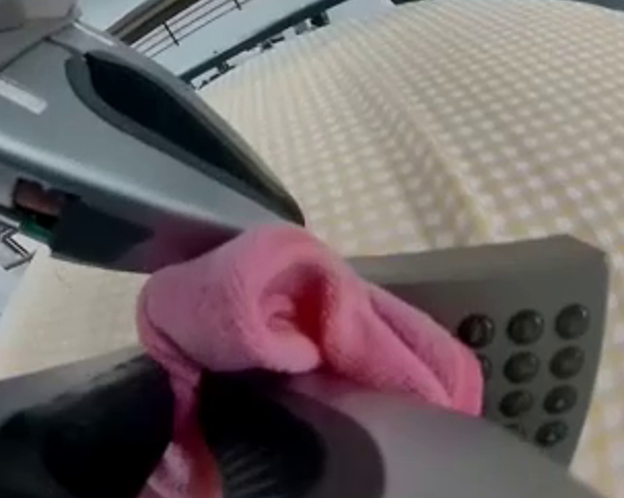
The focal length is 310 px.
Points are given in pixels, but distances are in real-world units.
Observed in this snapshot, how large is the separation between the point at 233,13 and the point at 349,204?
704.9 cm

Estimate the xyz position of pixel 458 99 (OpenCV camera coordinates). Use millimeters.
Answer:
(156, -142, 305)

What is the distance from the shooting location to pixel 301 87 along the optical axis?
42.9 centimetres

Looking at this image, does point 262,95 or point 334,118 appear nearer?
point 334,118

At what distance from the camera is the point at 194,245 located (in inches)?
3.73

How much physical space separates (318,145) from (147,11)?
68.6 cm

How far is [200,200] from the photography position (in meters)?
0.09

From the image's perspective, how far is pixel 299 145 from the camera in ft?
1.13

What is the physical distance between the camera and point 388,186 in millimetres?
270

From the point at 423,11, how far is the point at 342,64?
0.656ft

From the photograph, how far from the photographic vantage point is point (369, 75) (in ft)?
1.27

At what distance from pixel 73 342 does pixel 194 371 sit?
12.19 inches

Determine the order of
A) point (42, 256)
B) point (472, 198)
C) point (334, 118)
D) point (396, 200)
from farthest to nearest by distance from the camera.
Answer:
point (42, 256) > point (334, 118) > point (396, 200) > point (472, 198)

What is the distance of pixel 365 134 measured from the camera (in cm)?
31.7

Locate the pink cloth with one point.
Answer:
(297,313)

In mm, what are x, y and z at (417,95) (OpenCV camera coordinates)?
(122, -159, 329)

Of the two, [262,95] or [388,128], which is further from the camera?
[262,95]

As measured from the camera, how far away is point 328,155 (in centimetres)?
31.8
